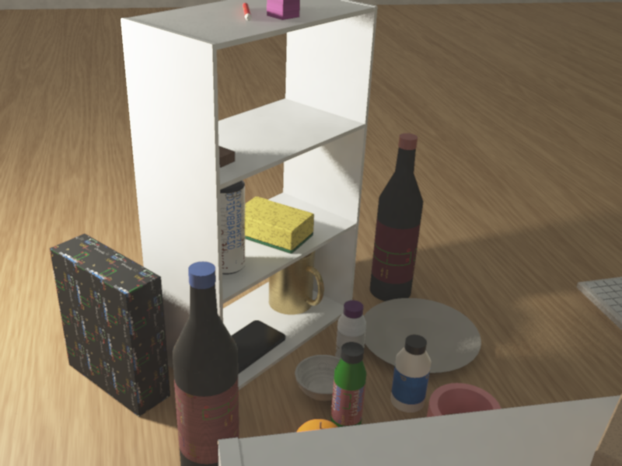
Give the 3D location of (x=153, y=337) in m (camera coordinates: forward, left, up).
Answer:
(0.939, 0.212, -0.141)

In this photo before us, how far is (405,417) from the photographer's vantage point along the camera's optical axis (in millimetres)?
995

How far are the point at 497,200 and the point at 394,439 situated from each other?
4.174ft

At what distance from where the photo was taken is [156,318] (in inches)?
36.66

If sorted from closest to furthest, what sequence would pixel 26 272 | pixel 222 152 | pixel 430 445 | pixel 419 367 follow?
1. pixel 430 445
2. pixel 222 152
3. pixel 419 367
4. pixel 26 272

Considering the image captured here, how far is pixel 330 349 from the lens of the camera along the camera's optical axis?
112.1cm

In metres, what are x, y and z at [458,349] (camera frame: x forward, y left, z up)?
(1.120, -0.237, -0.188)

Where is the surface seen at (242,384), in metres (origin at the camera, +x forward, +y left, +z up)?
(1.032, 0.102, -0.225)

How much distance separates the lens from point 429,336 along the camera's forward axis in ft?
3.79

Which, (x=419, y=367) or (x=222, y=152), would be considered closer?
(x=222, y=152)

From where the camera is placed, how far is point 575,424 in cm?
43.6

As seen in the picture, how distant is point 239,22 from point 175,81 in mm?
112

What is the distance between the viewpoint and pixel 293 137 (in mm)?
981

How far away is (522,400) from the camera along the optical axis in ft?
3.40

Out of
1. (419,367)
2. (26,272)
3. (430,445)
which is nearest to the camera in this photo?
(430,445)

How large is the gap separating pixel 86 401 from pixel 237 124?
45.4 centimetres

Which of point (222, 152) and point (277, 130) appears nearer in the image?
point (222, 152)

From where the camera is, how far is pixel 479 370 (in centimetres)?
109.0

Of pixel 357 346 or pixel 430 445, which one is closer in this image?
pixel 430 445

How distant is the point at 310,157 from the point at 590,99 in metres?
1.52

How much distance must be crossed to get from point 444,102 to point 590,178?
1.986ft

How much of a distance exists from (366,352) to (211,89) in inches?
20.83

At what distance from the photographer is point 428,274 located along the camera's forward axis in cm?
132.7
